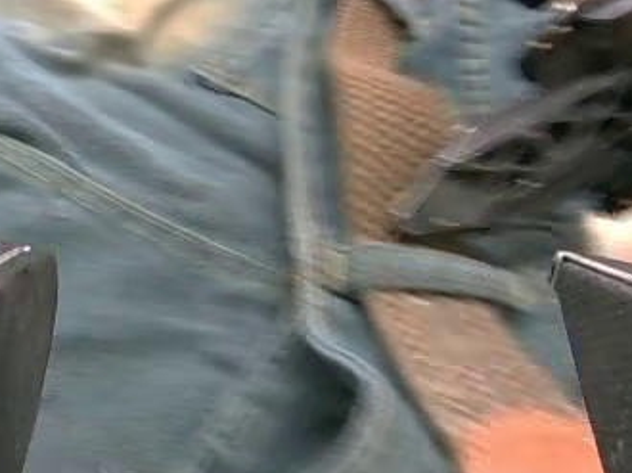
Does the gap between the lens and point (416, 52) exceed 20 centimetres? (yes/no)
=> yes
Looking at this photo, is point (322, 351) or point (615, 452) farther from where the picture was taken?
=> point (322, 351)
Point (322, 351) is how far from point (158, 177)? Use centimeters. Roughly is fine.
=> 9 centimetres
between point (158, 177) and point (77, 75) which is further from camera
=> point (77, 75)
